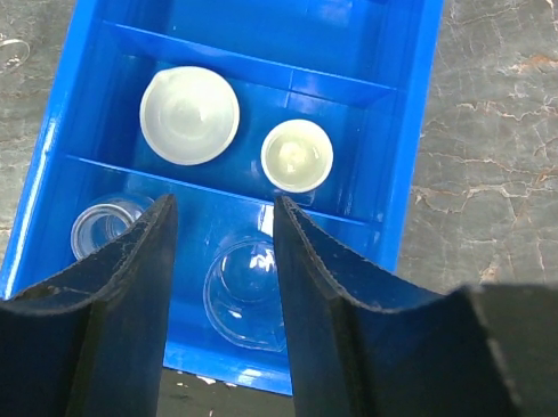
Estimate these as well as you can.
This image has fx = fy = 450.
Question: Is the width of the small white dish seen at <191, 109> larger than 3 cm? Answer in JSON.
Answer: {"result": true}

Question: Which way must the small white dish seen at <191, 109> move to be centred horizontally in the photo, right or left? Answer in JSON.
Answer: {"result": "right"}

